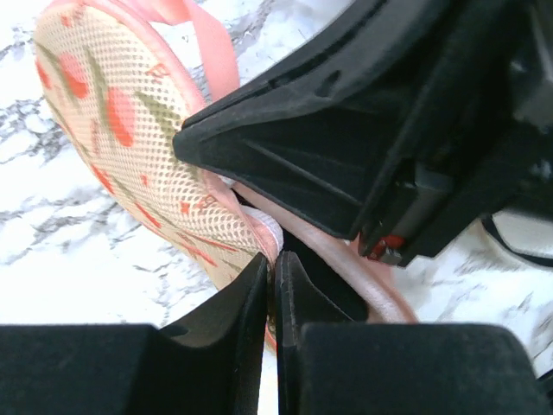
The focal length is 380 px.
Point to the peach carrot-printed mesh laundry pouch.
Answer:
(116, 143)

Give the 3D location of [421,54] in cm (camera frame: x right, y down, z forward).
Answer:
(3.4, -3.5, 8.5)

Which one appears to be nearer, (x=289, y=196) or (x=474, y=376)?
(x=474, y=376)

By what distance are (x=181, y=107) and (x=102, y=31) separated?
5.5 cm

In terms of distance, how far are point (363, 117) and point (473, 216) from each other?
0.140ft

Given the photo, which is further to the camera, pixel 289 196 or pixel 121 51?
pixel 121 51

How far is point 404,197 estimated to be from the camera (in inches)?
4.11

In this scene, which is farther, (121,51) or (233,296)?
(121,51)

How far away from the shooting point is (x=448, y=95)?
0.272ft

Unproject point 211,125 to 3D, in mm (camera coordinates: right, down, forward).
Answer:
(-23, -29, 135)

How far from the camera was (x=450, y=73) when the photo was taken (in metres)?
0.078

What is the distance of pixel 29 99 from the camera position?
1.099 feet

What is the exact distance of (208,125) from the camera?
0.136 m

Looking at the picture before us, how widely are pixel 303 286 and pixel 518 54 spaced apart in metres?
0.071

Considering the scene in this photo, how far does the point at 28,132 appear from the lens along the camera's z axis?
1.085ft

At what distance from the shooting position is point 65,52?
19.7 cm

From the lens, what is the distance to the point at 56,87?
21.9cm

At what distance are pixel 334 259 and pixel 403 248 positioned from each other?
0.041 meters
